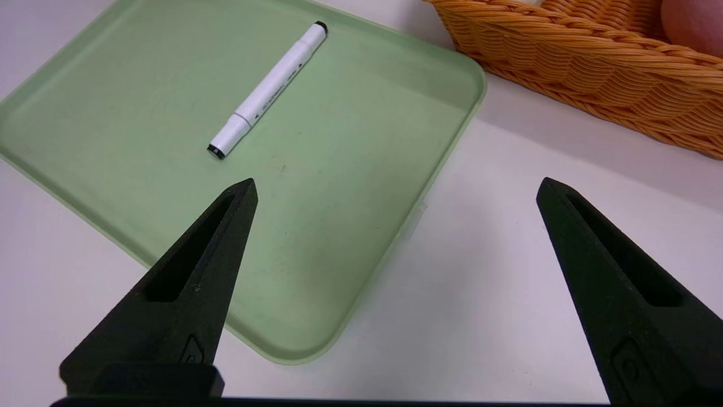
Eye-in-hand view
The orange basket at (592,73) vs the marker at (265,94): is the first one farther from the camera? no
